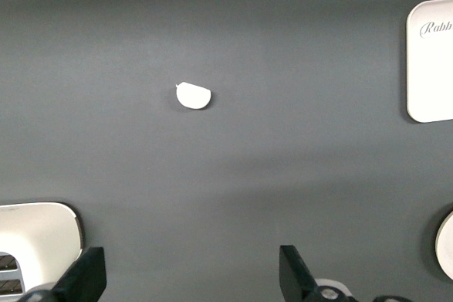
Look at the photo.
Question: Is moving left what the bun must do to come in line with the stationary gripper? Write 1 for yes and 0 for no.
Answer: 0

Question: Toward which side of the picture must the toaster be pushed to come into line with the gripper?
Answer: Right.

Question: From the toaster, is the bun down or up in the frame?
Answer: Up.

